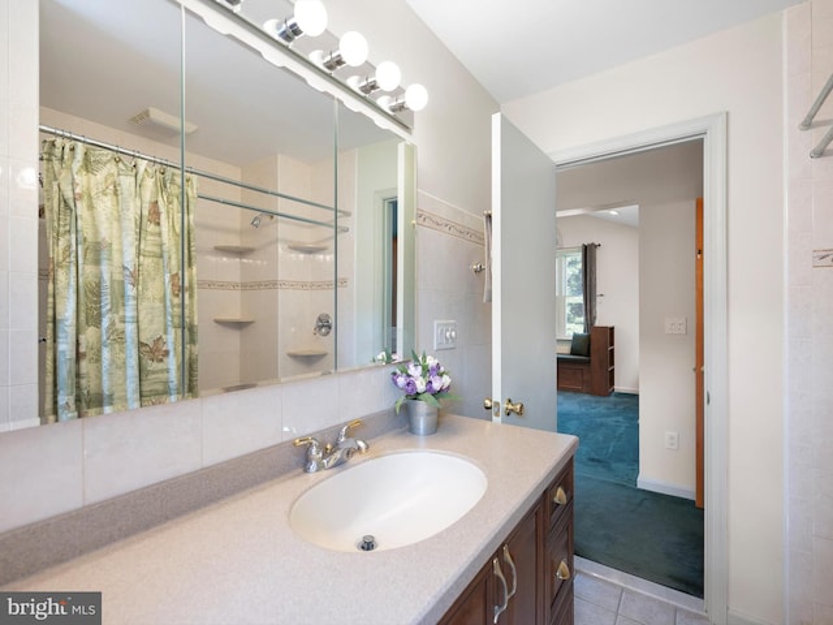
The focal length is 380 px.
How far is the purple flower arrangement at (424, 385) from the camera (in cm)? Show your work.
Edges: (391, 380), (451, 380)
Actual span ≈ 19.5 cm
Apparent span = 451 − 391 = 60 px
Distance = focal length × actual span / apparent span = 380 × 19.5 / 60 = 123.5 cm
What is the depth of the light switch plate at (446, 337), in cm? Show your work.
Edges: (445, 320), (445, 350)
Actual span ≈ 12.6 cm
Apparent span = 350 − 320 = 30 px
Distance = focal length × actual span / apparent span = 380 × 12.6 / 30 = 159.6 cm
